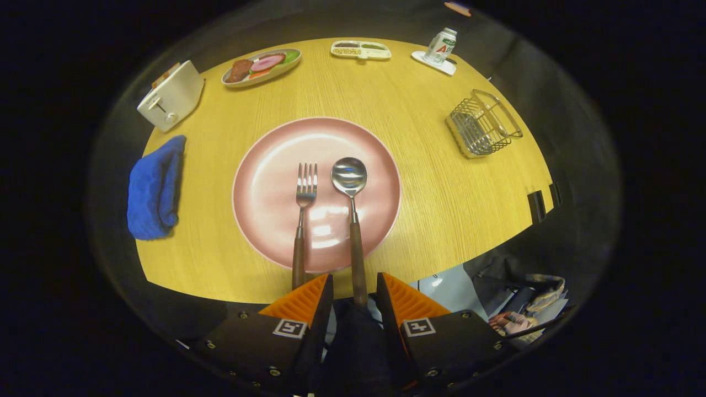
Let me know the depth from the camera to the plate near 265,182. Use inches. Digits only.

8.1

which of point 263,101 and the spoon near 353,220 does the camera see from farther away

point 263,101

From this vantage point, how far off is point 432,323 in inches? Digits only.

2.5

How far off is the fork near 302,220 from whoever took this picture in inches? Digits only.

7.8

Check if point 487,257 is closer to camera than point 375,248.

nope

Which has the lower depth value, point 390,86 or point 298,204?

point 298,204

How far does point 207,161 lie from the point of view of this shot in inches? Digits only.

8.1

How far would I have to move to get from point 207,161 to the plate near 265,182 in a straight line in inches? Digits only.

5.1

